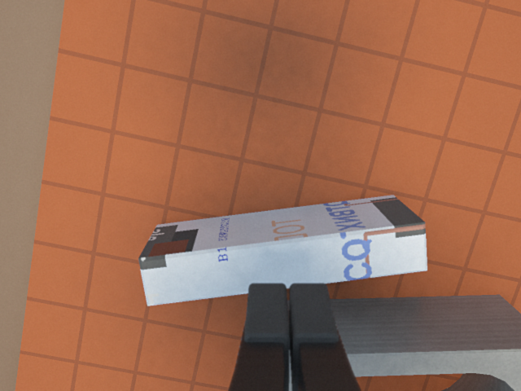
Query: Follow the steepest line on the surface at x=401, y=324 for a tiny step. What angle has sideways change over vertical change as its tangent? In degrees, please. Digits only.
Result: 0
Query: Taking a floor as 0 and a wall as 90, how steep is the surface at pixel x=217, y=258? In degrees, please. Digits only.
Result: 0
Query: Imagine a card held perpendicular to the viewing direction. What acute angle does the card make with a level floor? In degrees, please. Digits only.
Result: 14
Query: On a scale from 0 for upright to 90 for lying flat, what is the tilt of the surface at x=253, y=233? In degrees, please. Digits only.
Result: 0
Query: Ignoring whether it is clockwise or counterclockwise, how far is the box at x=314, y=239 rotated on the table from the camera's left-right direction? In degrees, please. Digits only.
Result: 7
